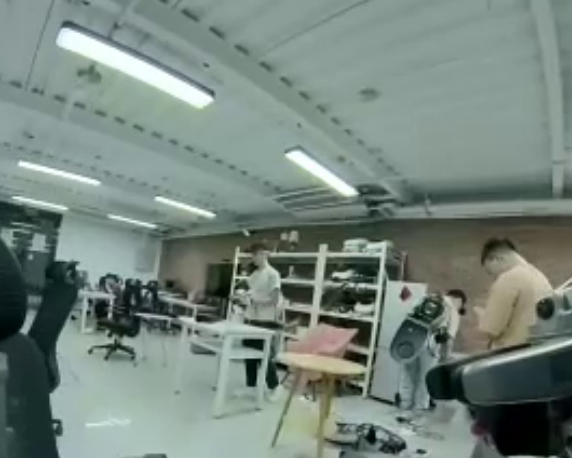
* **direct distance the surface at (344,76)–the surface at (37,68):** 9.2 ft
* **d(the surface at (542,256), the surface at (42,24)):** 17.7 ft
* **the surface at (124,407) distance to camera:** 7.5 ft
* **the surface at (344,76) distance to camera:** 8.7 ft
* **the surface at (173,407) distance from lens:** 8.2 ft
